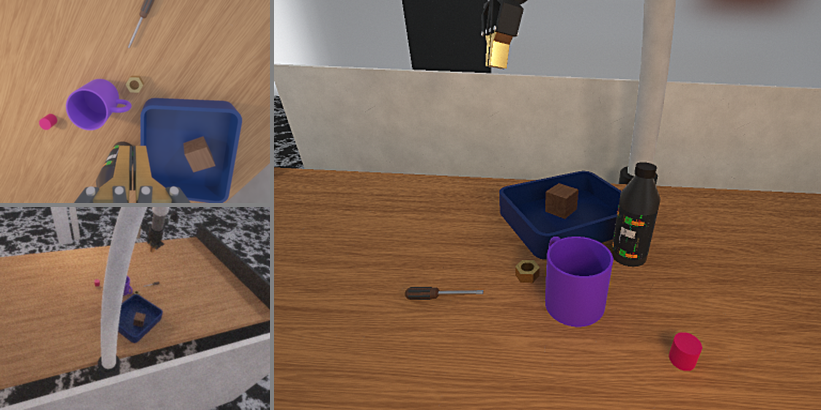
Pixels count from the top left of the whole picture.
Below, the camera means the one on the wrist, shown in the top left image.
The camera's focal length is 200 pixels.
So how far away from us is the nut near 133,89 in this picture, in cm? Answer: 42.1 cm
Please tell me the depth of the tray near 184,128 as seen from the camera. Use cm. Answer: 44.0 cm
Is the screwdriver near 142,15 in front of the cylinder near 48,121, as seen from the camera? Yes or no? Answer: yes
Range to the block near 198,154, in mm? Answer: 402 mm
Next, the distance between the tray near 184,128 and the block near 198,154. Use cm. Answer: 6.3 cm
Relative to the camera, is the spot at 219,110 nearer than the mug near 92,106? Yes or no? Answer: yes
